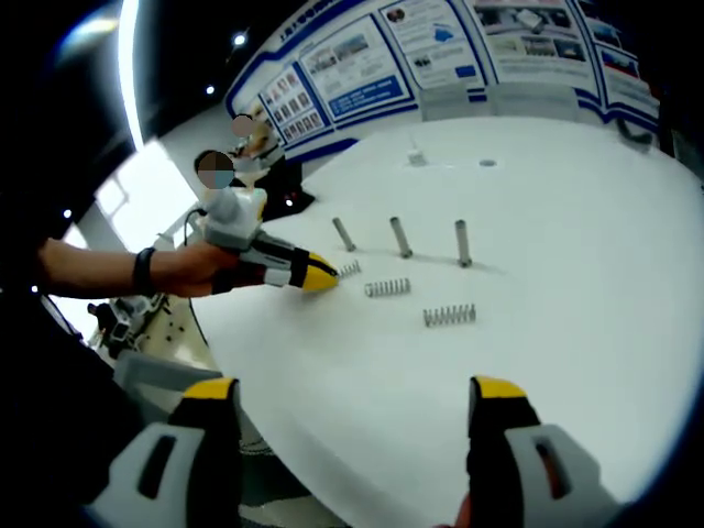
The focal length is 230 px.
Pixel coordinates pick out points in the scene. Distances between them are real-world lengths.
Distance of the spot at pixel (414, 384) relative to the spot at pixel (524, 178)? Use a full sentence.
The distance from the spot at pixel (524, 178) to the spot at pixel (414, 384) is 391 mm.
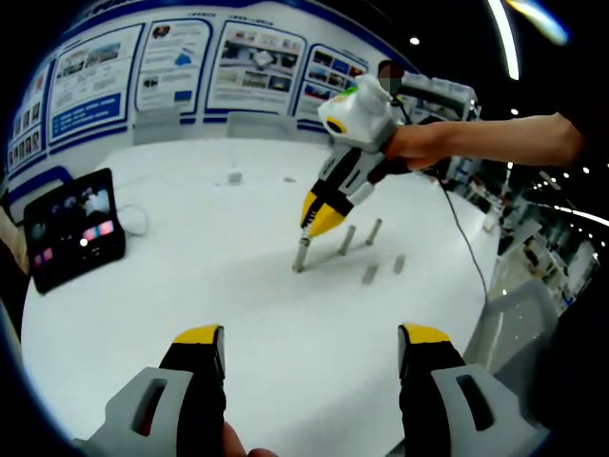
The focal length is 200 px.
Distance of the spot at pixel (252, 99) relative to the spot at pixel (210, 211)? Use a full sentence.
The distance from the spot at pixel (210, 211) to the spot at pixel (252, 99) is 1952 mm.
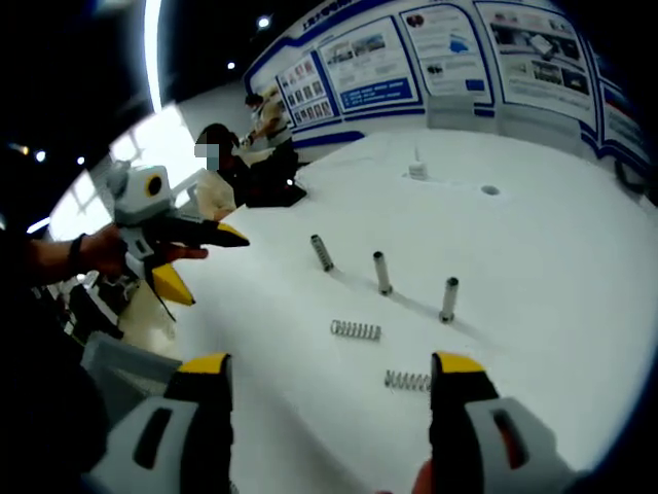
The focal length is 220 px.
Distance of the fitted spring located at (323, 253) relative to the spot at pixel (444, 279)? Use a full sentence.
The distance from the spot at pixel (444, 279) to the fitted spring located at (323, 253) is 160 mm.
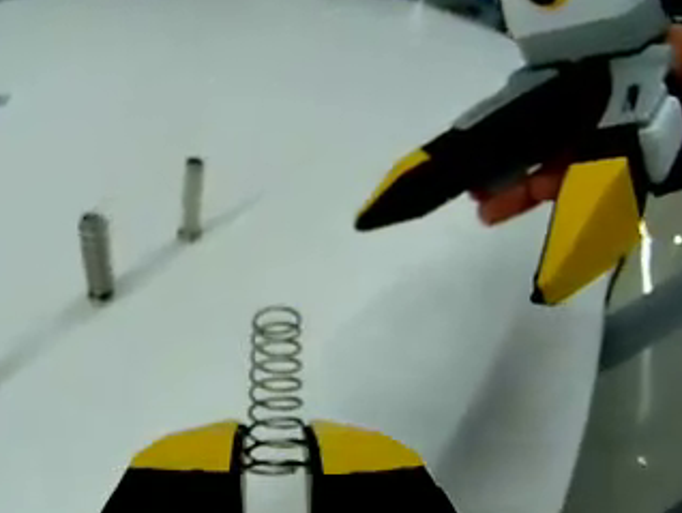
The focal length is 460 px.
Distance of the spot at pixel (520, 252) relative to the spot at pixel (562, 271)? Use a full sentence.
The distance from the spot at pixel (562, 271) to the spot at pixel (520, 252) is 273 mm.
